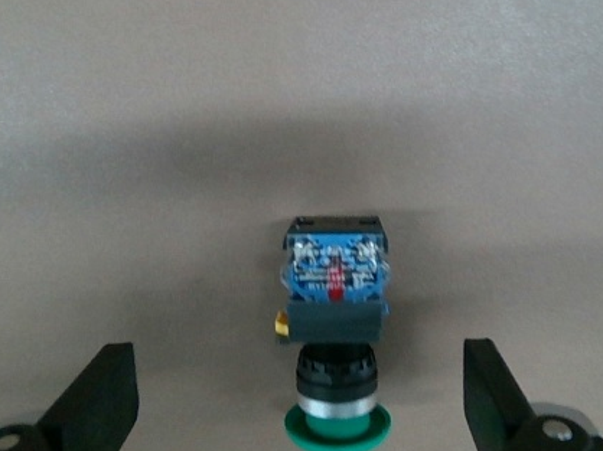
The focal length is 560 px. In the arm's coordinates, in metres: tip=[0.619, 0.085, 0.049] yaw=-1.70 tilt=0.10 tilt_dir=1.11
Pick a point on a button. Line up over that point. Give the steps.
Button: pixel (333, 336)
Where the gripper would land: (309, 322)
Error right in the picture ~ 0.008 m
Error up in the picture ~ -0.006 m
Picture right, in the arm's axes = (cos(yaw), sin(yaw)) = (cos(-1.70), sin(-1.70)) = (-0.129, -0.992)
Picture up, in the arm's axes = (-sin(yaw), cos(yaw)) = (0.992, -0.129)
Move = error right * picture right + error up * picture up = 0.008 * (-0.129, -0.992) + (-0.006) * (0.992, -0.129) = (-0.007, -0.007) m
New position = tip + move = (0.619, 0.085) + (-0.007, -0.007) = (0.612, 0.078) m
Length of the move = sqrt((-0.007)**2 + (-0.007)**2) = 0.010 m
Lined up before the move (within 0.02 m)? 0.010 < 0.02, so yes
